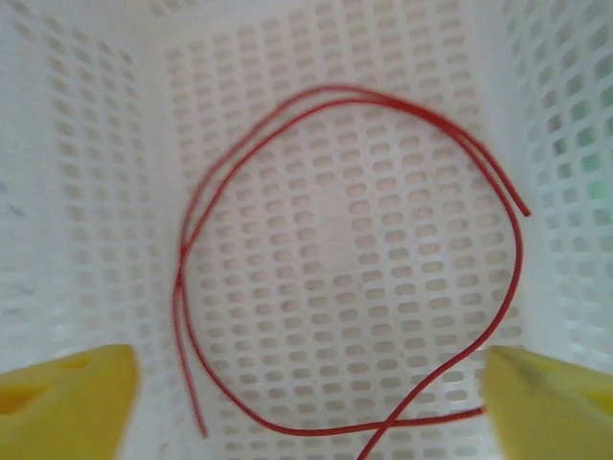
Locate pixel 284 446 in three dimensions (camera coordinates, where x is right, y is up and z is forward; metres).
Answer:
(-0.011, -0.121, 0.209)

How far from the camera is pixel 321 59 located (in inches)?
8.24

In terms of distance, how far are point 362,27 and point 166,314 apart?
195 millimetres

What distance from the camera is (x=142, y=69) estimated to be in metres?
0.222

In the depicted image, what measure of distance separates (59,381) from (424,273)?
0.165 meters

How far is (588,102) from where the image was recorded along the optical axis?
140 mm

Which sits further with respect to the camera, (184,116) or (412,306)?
(184,116)

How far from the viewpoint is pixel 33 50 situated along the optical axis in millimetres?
167

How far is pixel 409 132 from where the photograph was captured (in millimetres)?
199

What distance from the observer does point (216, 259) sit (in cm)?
22.0

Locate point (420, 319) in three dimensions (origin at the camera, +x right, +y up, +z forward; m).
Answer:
(0.061, -0.047, 0.196)

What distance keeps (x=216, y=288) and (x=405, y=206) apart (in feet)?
0.382

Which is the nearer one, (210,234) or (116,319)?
(116,319)

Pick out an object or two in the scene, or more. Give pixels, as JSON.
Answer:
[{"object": "red cable", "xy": [180, 273]}]

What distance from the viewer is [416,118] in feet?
0.650

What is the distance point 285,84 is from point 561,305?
17.9cm

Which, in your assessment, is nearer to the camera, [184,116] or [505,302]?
[505,302]

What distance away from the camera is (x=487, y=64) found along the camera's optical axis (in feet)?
0.621
